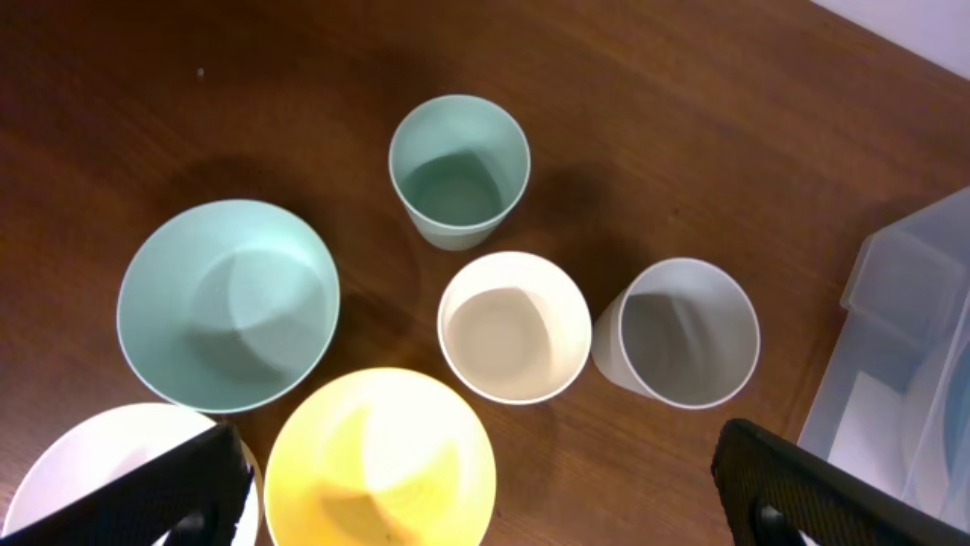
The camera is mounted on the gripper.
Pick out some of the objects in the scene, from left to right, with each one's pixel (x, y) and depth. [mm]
light green cup: [229, 305]; 316 mm
yellow bowl: [384, 457]; 303 mm
light green cup: [459, 164]; 335 mm
gray cup: [684, 334]; 322 mm

